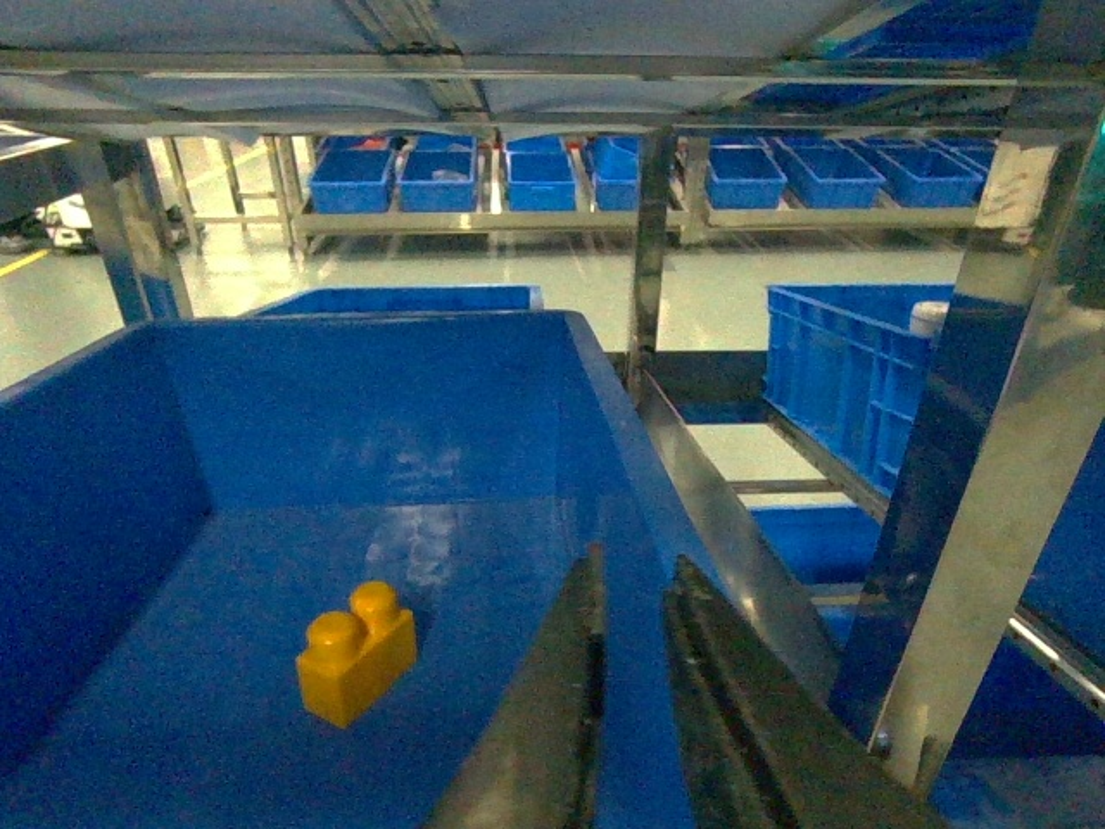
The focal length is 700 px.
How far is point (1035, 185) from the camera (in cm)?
19.4
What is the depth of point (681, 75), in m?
0.412
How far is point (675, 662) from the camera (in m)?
0.091
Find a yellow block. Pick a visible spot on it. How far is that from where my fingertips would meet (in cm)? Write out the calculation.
Where the fingertips would meet: pixel (626, 587), depth ~ 10.0 cm
Yellow block: pixel (358, 651), depth ~ 37.7 cm
Ahead = object depth - fingertip depth = 37.7 - 10.0 = 27.7 cm
Right of the fingertips ~ -12.1 cm
Down from the fingertips ~ 9.8 cm
Total distance = sqrt(ahead**2 + right**2 + down**2) = sqrt(27.7**2 + (-12.1)**2 + 9.8**2) = 31.8 cm
